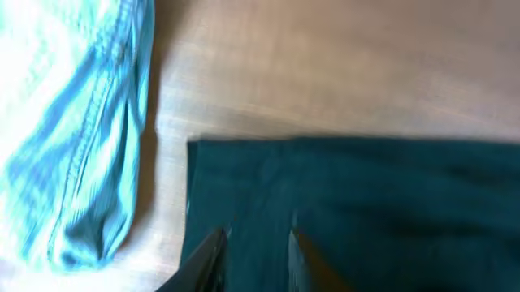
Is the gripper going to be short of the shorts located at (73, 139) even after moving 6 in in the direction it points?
no
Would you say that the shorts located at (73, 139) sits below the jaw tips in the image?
no
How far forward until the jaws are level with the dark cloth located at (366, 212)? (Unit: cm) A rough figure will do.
12 cm
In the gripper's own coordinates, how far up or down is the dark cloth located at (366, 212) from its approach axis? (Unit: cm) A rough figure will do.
down: 9 cm
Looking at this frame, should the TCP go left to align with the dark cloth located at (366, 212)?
no
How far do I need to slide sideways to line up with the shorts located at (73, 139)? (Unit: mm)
left: 133 mm
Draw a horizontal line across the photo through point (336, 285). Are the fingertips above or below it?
above
